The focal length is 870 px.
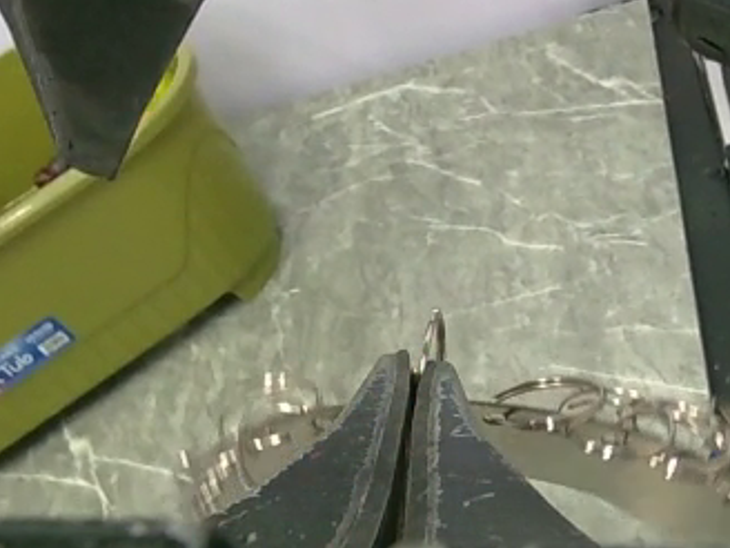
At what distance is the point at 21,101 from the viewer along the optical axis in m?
0.76

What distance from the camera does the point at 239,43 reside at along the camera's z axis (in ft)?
2.83

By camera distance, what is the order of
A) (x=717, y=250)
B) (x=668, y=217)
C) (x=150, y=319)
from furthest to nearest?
1. (x=150, y=319)
2. (x=668, y=217)
3. (x=717, y=250)

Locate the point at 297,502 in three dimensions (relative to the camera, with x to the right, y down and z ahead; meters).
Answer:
(-0.007, 0.023, 0.087)

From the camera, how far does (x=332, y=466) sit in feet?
0.32

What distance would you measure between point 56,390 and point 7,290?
94 millimetres

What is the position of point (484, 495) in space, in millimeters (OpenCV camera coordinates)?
(12, 23, 88)

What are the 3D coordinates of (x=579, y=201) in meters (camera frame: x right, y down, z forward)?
(0.146, -0.049, 0.580)

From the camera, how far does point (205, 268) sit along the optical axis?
2.041 ft

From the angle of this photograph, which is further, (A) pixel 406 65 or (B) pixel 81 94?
(A) pixel 406 65

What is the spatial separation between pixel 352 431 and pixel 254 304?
55.2 centimetres

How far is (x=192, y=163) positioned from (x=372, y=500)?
1.692 ft

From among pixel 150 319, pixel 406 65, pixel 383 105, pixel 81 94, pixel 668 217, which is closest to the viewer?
pixel 81 94

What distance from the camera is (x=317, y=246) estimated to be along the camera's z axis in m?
0.67

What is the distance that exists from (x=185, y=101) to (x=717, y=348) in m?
0.36

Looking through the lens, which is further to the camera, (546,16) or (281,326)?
(546,16)

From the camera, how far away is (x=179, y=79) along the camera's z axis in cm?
56.3

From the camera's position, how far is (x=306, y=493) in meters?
0.09

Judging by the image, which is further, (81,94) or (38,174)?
(38,174)

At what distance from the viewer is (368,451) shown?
102 millimetres

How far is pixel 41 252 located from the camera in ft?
1.82

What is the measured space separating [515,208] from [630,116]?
11.2 cm
